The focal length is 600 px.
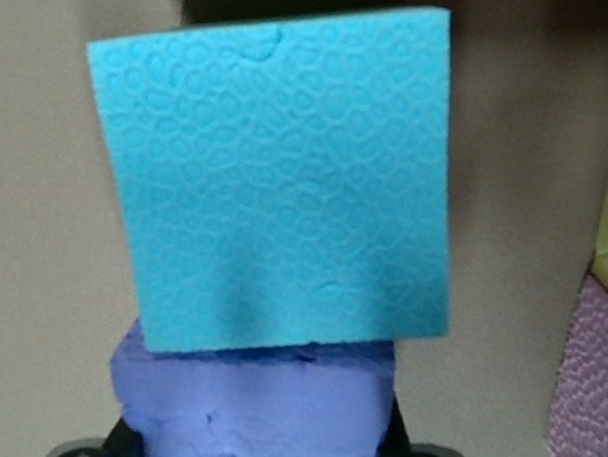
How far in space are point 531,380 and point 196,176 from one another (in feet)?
0.445

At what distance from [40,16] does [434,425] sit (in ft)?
0.549

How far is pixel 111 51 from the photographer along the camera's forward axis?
0.305 feet

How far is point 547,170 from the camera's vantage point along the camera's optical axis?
0.529 ft

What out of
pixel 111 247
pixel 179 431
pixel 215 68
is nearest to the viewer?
pixel 215 68

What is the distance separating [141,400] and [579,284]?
0.125m

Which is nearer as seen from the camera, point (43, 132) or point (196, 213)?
point (196, 213)

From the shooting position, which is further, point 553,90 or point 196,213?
point 553,90

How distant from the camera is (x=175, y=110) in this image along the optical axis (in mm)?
96

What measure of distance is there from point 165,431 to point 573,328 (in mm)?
120

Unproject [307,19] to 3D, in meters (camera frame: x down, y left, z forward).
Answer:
(-0.033, -0.001, 0.092)

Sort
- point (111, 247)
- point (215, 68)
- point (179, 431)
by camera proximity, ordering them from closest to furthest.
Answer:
point (215, 68)
point (179, 431)
point (111, 247)

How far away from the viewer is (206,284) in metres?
0.108

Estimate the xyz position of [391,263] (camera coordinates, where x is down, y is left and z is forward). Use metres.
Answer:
(0.006, -0.015, 0.105)

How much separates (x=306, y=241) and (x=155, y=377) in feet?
0.151

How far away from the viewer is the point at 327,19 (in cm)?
9.0

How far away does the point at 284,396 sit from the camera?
124 mm

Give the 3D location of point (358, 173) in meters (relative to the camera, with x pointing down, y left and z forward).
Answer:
(-0.009, -0.009, 0.099)

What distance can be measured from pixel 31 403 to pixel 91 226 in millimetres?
71

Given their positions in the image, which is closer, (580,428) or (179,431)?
(179,431)

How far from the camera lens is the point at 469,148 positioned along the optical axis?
160 millimetres

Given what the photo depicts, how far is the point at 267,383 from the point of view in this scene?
4.83 inches

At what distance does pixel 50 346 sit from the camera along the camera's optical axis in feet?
0.627
